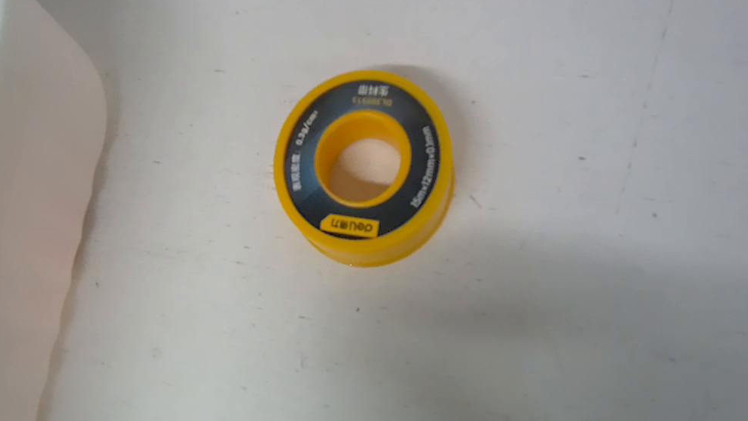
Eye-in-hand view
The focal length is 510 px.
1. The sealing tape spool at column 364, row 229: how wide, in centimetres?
5.4 cm.
